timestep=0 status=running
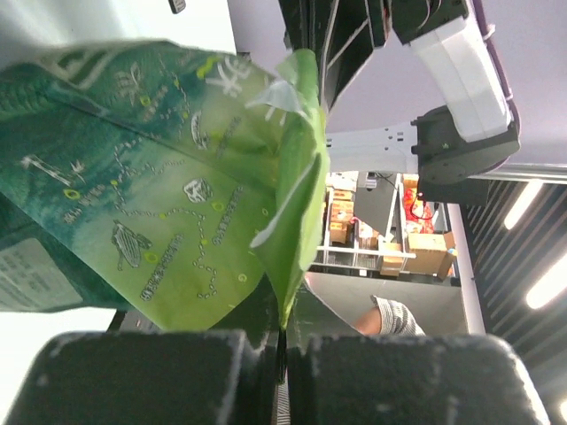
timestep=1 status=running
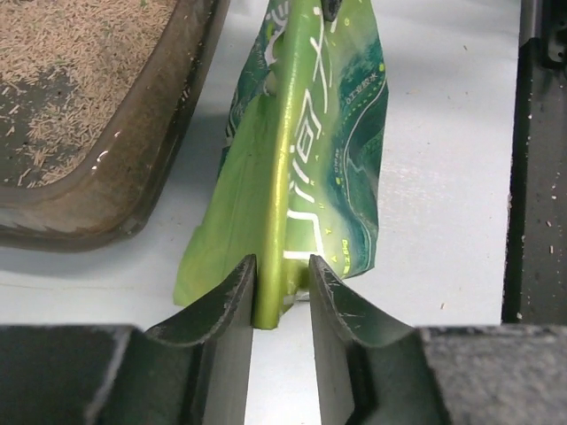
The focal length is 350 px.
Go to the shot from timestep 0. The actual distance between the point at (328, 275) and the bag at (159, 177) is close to 439 centimeters.
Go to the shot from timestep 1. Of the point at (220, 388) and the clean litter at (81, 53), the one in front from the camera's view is the point at (220, 388).
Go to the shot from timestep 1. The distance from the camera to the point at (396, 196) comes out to 35 centimeters.
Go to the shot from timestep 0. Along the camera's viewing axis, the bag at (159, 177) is 17 centimeters out.
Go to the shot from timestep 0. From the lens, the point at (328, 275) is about 445 centimeters away.
